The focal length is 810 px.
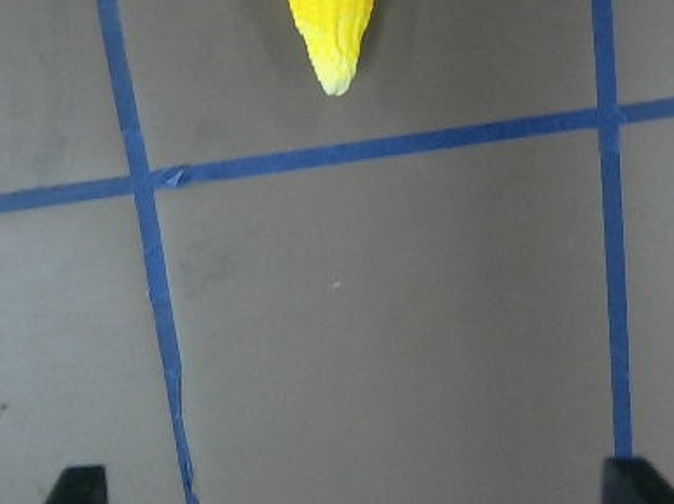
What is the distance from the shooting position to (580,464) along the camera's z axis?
0.50 metres

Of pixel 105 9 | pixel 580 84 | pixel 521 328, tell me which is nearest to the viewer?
pixel 105 9

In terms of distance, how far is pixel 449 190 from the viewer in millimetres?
446

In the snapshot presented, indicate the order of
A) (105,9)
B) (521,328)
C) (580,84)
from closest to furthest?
1. (105,9)
2. (580,84)
3. (521,328)

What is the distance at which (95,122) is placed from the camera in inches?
16.54

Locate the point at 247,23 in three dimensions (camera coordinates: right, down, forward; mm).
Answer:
(-46, -119, 412)

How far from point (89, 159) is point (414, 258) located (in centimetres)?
18.5

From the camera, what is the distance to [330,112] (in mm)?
429

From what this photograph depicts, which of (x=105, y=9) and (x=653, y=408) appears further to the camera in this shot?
(x=653, y=408)

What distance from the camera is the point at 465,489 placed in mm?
498

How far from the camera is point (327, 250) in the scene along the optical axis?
450mm

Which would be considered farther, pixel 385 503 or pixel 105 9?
pixel 385 503

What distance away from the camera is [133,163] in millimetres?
428

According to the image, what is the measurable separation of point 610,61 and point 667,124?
0.05 meters

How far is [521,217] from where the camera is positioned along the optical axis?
45.3 centimetres

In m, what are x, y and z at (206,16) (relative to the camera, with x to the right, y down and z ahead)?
(-0.067, -0.122, 0.409)

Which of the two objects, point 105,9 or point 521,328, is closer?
point 105,9

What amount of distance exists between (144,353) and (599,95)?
28.7 centimetres

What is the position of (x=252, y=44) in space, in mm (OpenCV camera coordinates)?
(-44, -108, 415)

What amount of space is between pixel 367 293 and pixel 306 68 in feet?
0.43

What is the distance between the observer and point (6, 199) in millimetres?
428

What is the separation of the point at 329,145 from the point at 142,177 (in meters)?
0.10

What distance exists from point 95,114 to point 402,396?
0.23 metres
